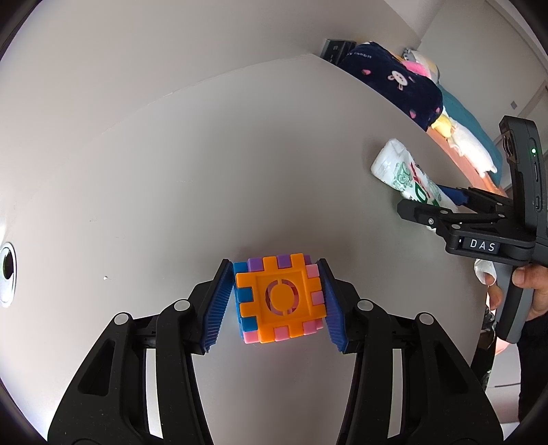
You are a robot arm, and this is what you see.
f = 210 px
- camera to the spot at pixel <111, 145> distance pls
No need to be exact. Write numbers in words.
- fifteen centimetres
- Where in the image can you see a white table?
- <205, 154>
